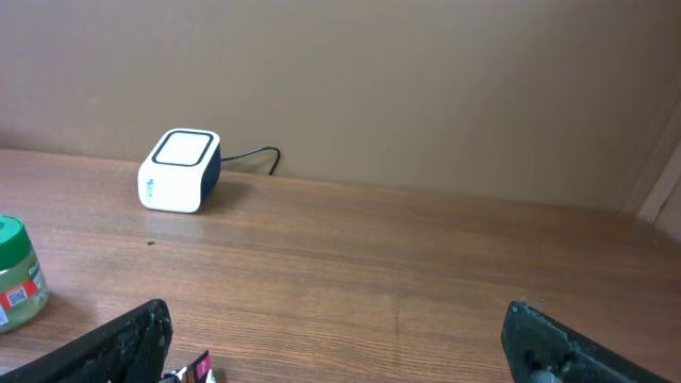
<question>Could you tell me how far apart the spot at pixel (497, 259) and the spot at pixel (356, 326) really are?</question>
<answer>~235 mm.</answer>
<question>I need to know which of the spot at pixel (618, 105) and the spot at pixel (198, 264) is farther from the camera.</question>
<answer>The spot at pixel (618, 105).</answer>
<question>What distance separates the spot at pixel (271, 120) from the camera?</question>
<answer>~601 mm.</answer>
